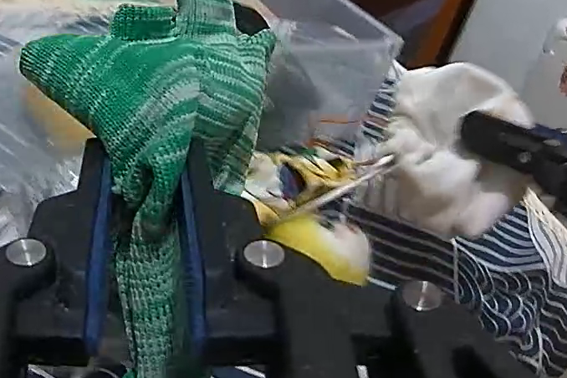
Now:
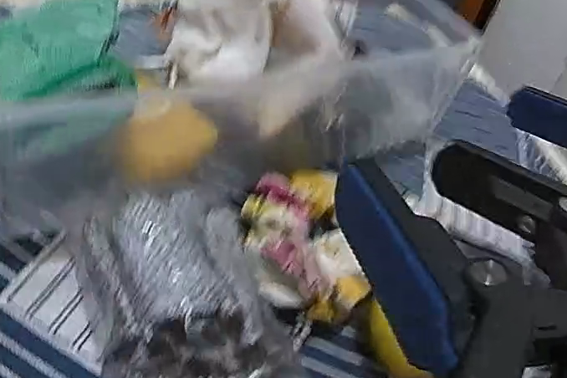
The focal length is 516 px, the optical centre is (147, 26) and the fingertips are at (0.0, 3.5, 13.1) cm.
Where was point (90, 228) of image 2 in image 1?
[30, 186]
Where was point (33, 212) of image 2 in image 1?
out of view
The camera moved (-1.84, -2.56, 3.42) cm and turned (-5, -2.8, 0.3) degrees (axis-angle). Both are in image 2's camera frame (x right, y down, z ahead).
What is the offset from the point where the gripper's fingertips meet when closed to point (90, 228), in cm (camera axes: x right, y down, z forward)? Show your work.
Match in image 1: (30, 186)
Lens distortion: significant, but it mostly cancels in the depth
Without the rotation = (30, 186) rotated by (5, 2.8, -0.3) degrees = (59, 137)
Shift in y = 137 − 228 = -91 px
Pixels from centre = 137 − 26 = 111 px
Depth = (focal length × move down − pixels from centre × move ahead) ÷ shift = (516 × (-2.56) − 111 × 3.42) ÷ (-91) = (-1320.96 − 379.62) ÷ (-91) = -1700.58 ÷ (-91) = 18.7 cm
Right of the camera ≈ -2.2 cm
Down from the camera ≈ 7.8 cm
Offset = (right, down, depth) − fingertips = (-2.2, 7.8, 18.7) − (0.0, 3.5, 13.1) = (-2.2, 4.3, 5.6) cm
Between the fingers? no
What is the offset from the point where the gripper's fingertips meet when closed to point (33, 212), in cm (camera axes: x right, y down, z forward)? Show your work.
Match in image 1: out of view, so can't triangulate
Depth by eye ≈ 17.8 cm
Right of the camera ≈ -4.2 cm
Down from the camera ≈ 6.9 cm
Offset = (right, down, depth) − fingertips = (-4.2, 6.9, 17.8) − (0.0, 3.5, 13.1) = (-4.2, 3.4, 4.7) cm
Between the fingers? no
